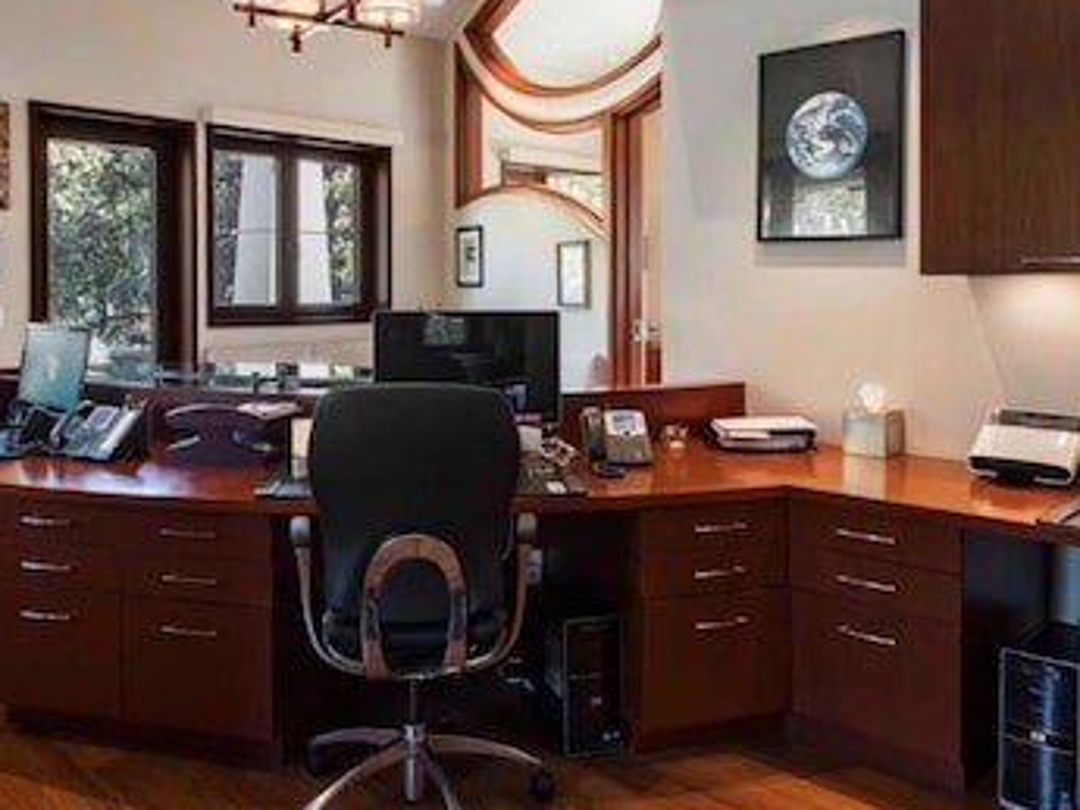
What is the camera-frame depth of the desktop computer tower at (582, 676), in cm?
280.9
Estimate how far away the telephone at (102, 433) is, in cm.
319.1
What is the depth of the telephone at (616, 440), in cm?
310.5
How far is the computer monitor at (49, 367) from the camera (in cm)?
352.0
